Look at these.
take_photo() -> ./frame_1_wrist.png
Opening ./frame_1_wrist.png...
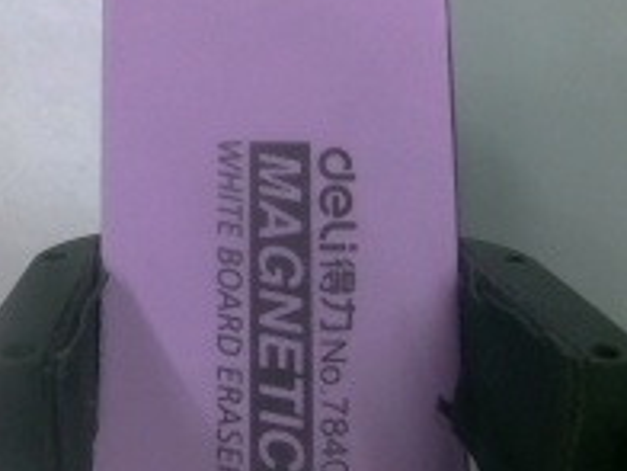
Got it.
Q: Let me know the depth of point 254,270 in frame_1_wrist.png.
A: 8.4 cm
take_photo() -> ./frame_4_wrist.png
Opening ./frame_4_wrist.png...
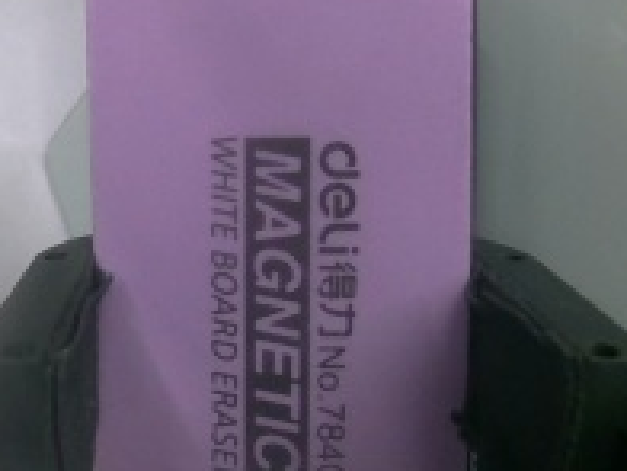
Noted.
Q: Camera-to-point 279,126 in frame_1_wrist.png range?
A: 8.6 cm
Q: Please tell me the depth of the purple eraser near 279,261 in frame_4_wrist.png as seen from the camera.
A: 7.9 cm
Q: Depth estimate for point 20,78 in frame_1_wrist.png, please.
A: 21.8 cm
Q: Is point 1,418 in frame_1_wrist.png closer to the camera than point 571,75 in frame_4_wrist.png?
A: yes
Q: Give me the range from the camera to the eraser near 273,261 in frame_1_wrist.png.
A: 8.5 cm
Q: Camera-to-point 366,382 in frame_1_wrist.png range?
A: 8.5 cm
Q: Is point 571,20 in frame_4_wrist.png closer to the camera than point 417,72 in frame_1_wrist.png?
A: no
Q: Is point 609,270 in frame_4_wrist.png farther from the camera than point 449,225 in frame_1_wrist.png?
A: yes
